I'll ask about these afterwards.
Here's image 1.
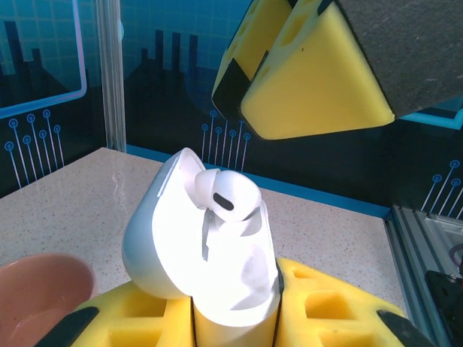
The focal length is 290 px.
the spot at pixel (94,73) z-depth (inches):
27
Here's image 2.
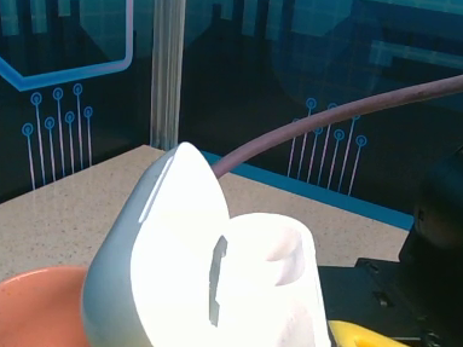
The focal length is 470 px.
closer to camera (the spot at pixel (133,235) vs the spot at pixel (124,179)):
spot at pixel (133,235)
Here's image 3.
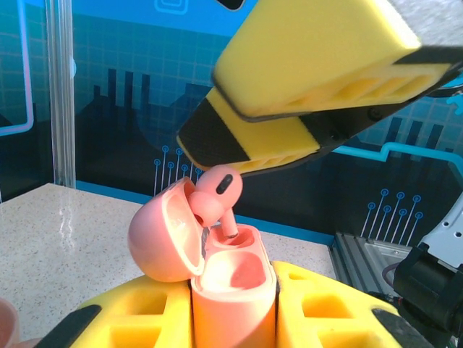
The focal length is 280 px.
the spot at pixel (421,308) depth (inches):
14
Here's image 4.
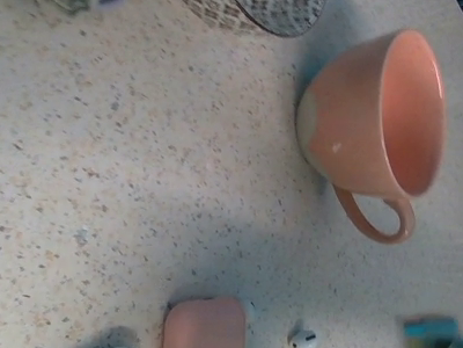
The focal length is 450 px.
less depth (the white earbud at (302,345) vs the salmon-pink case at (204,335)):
salmon-pink case
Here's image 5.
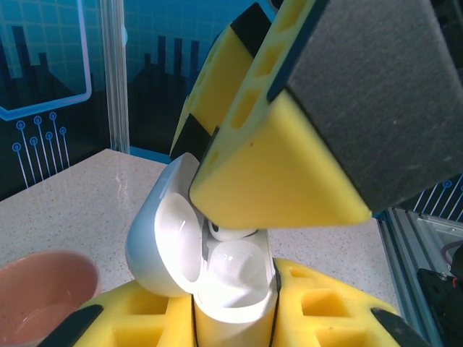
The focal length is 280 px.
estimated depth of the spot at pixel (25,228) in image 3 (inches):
21
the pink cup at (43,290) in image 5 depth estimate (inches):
13
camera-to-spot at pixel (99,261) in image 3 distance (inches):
19
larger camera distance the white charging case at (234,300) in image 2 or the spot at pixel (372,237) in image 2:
spot at pixel (372,237) in image 2
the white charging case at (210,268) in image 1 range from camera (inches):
3
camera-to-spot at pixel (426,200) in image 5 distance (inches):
25
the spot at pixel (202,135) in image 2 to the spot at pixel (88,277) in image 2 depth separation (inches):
32
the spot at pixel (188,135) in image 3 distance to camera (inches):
4
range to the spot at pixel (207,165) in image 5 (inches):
3
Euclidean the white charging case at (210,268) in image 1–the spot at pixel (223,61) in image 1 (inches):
4
